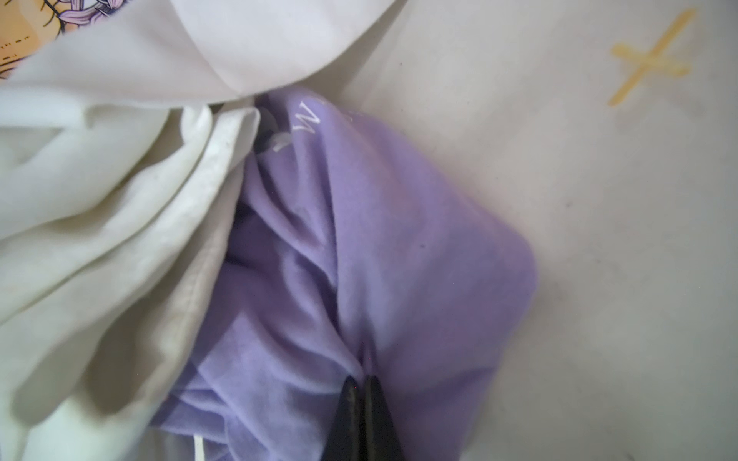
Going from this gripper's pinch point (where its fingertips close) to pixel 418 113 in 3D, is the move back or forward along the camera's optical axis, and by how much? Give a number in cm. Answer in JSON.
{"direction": "forward", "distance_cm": 1.9}

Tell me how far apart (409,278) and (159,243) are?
0.236 ft

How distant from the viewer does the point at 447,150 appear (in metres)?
0.10

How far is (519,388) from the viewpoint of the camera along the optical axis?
82 millimetres

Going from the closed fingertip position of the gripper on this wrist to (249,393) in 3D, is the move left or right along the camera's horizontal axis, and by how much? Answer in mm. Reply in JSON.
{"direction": "left", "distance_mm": 33}

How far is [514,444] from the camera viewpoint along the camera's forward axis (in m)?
0.08

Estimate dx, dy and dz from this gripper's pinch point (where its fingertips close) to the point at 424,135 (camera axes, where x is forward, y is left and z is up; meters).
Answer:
(0.017, -0.028, 0.094)

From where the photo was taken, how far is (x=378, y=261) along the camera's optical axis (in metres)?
0.08

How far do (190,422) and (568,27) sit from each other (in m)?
0.17

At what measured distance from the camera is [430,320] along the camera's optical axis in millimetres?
81

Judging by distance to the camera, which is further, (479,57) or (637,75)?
(479,57)

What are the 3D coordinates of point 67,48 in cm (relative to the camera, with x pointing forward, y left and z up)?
(7.3, 8.2, 5.2)

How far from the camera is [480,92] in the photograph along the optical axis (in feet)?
0.32

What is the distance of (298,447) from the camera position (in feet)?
0.26

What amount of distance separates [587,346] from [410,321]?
0.162ft

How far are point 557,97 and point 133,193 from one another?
13.6 cm

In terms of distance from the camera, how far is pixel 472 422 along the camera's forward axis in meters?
0.08

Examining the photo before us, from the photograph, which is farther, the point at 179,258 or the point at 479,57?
the point at 479,57

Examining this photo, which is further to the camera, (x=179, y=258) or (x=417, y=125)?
(x=417, y=125)

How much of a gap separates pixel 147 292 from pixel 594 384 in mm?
126

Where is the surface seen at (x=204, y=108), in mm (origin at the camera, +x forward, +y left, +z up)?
(84, 51, 41)

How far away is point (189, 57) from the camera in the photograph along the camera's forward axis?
0.08 m

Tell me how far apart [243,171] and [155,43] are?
0.04 metres

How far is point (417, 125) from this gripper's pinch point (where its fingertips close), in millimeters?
104

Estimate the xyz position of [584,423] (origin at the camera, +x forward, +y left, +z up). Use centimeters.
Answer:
(7.2, -6.2, -4.7)
